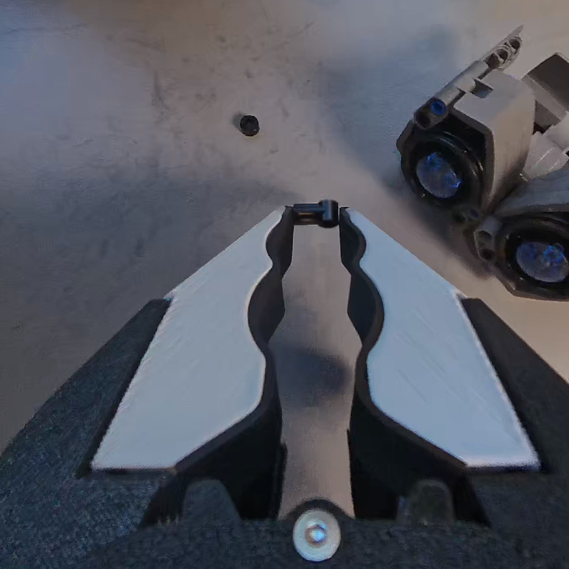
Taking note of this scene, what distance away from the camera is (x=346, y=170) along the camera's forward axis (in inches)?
6.66

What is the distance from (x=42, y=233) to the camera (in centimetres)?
17.3

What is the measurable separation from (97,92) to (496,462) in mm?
191

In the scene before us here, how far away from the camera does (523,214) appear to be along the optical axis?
129 mm

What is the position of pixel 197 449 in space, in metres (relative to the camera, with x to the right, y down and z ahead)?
(-0.013, 0.024, 0.068)

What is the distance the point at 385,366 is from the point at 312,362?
84mm

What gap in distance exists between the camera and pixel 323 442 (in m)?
0.16

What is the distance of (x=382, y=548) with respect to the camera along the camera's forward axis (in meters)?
0.05

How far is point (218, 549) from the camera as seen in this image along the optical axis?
53mm

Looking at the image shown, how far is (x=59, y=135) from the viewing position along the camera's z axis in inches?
7.03

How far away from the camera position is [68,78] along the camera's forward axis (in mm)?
182

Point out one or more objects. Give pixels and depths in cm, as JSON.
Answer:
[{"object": "small black pin", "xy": [320, 211], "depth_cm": 14.0}]

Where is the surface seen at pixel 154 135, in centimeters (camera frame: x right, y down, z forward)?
(-5.1, -6.1, 17.6)

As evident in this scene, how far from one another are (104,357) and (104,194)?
0.357ft
